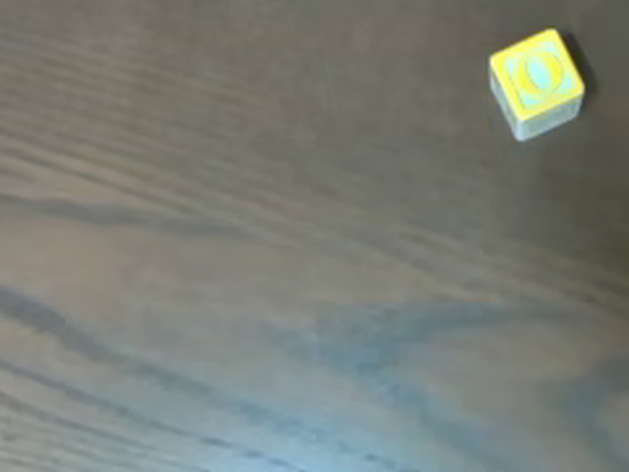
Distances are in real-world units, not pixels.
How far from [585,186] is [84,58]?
0.226 meters

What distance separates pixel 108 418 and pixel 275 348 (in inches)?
2.91

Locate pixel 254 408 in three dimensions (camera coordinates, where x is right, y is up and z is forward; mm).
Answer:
(-23, -71, 357)

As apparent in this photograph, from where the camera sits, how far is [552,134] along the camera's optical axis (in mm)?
353

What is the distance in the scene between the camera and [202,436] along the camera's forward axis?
0.359 metres

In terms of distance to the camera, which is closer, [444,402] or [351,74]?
[444,402]

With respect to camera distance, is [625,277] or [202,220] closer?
[625,277]

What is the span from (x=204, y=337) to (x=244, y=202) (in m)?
0.059

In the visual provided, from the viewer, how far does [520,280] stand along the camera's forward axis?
34.5 centimetres

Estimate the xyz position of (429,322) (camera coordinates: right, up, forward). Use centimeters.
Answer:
(4.8, -3.6, 34.9)

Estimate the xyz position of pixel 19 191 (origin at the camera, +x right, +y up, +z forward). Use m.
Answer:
(-0.123, 0.018, 0.396)

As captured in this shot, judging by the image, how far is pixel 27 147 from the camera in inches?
15.74

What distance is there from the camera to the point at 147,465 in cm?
36.2

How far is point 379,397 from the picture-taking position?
0.347 metres

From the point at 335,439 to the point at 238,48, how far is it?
17.5 centimetres

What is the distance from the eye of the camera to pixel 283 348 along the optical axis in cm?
36.0

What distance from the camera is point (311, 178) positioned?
1.218ft

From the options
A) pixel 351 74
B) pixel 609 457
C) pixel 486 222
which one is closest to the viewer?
pixel 609 457

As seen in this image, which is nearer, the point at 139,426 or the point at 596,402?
the point at 596,402

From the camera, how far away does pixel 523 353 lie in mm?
339

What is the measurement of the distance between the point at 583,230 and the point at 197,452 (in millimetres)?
183

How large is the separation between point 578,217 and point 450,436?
10.5 centimetres

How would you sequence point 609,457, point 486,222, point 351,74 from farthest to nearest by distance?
point 351,74 > point 486,222 > point 609,457
